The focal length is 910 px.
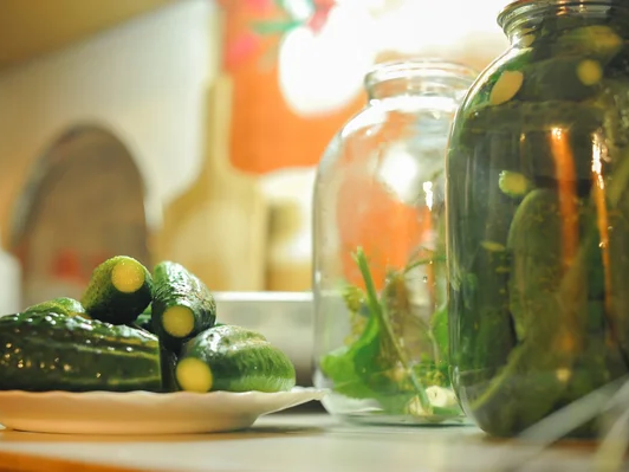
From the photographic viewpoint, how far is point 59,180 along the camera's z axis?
2.31 meters

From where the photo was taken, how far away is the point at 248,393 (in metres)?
0.54

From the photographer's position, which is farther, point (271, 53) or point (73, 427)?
point (271, 53)

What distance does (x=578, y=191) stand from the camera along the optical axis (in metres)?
0.49

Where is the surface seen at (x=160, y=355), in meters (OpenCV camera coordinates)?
(-0.10, 0.07, 0.56)

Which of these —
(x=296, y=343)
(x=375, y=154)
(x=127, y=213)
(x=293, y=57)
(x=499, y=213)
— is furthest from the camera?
(x=127, y=213)

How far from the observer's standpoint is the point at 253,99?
179 cm

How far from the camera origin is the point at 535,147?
501 millimetres

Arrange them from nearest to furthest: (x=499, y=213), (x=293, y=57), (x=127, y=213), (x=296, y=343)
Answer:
1. (x=499, y=213)
2. (x=296, y=343)
3. (x=293, y=57)
4. (x=127, y=213)

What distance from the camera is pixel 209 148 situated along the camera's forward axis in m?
1.82

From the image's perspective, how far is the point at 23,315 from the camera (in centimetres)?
56

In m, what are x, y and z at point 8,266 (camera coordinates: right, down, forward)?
(-0.72, 0.07, 2.14)

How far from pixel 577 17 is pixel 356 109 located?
1.09 meters

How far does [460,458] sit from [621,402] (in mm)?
103

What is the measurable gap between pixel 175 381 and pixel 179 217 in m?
1.33

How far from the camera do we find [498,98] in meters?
0.53

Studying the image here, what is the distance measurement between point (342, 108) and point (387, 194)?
0.93 m

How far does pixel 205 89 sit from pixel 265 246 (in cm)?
39

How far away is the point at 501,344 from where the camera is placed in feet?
1.64

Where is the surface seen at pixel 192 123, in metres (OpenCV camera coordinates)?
(-0.26, -0.24, 1.92)

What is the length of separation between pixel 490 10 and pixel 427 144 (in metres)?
0.80

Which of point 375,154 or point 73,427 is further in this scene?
point 375,154
